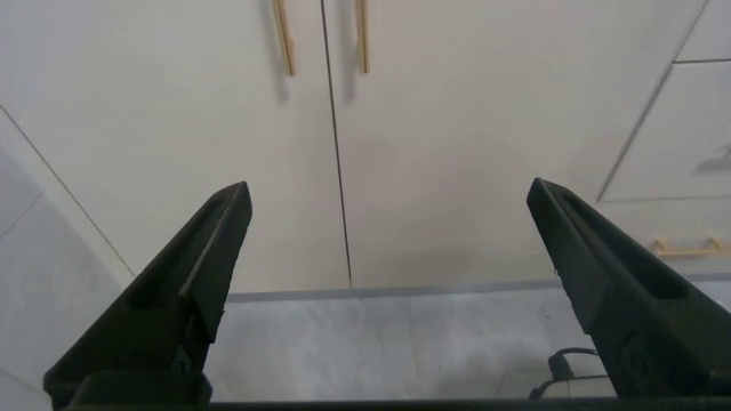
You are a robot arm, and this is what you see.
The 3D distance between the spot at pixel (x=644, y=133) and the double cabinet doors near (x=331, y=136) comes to 0.423 metres.
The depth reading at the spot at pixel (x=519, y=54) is 0.412 metres.
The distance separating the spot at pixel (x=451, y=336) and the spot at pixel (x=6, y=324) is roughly 0.714 metres.
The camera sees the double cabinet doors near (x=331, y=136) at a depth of 0.479 metres.
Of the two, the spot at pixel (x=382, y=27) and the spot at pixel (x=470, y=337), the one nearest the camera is the spot at pixel (x=382, y=27).
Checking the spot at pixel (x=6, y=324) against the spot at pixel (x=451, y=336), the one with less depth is the spot at pixel (x=6, y=324).
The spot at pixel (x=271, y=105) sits 0.447 metres from the camera.
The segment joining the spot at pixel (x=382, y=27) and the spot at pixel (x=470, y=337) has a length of 0.616 metres.
